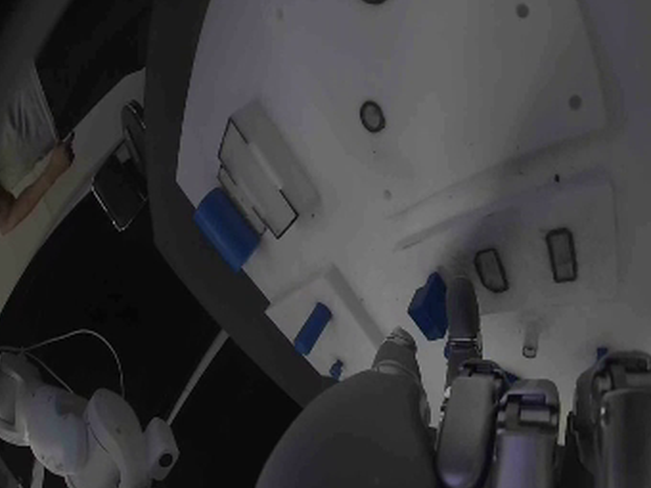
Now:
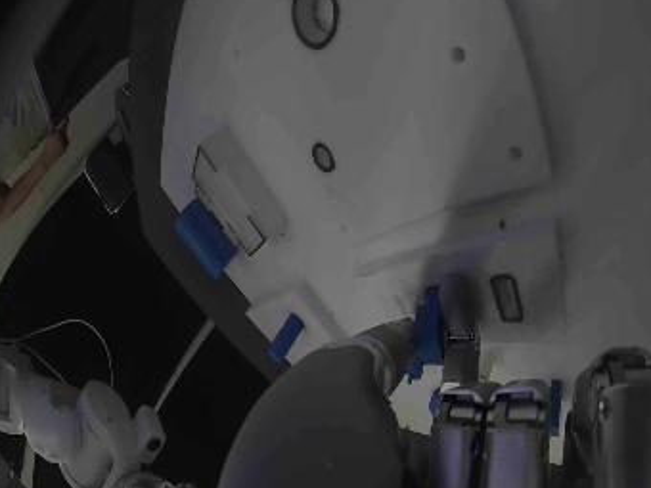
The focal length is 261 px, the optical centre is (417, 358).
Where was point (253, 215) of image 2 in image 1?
[286, 188]
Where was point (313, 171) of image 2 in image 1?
[358, 133]
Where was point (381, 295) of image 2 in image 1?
[424, 267]
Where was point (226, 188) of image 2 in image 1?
[256, 163]
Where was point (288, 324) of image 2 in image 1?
[313, 316]
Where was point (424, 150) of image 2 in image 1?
[483, 102]
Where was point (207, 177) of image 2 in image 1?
[237, 151]
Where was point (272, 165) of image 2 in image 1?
[308, 137]
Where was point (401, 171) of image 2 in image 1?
[458, 125]
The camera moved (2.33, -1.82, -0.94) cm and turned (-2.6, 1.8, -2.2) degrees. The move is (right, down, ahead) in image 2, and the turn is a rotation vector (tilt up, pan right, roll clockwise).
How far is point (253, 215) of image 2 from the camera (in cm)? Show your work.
Match in image 1: (286, 188)
Lens distortion: too large to triangulate
Depth by eye ≈ 13.6 cm
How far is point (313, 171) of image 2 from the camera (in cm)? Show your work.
Match in image 1: (358, 133)
Lens distortion: too large to triangulate
Depth by eye ≈ 11.1 cm
